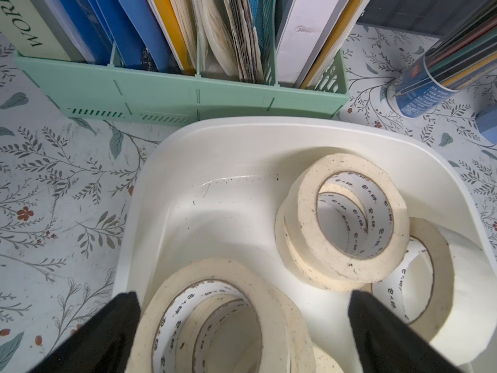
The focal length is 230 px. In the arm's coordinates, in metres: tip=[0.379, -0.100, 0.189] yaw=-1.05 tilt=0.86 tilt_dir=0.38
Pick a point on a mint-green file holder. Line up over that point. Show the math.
Mint-green file holder: at (197, 96)
Where the gripper would land: (220, 286)
Offset right in the image ≈ -0.029 m
Offset up in the image ≈ 0.174 m
Image right, in the arm's axes = (cos(yaw), sin(yaw)) = (cos(-1.05), sin(-1.05)) = (0.498, -0.867)
Image up, in the arm's axes = (-sin(yaw), cos(yaw)) = (0.867, 0.498)
Move = offset right * image right + offset up * image up = -0.029 * (0.498, -0.867) + 0.174 * (0.867, 0.498) = (0.136, 0.112) m
Goal = tip + move = (0.379, -0.100) + (0.136, 0.112) = (0.515, 0.012) m
Distance to move = sqrt(0.136^2 + 0.112^2) = 0.176 m
Lined up already (within 0.02 m)? 0.176 >= 0.02, so no
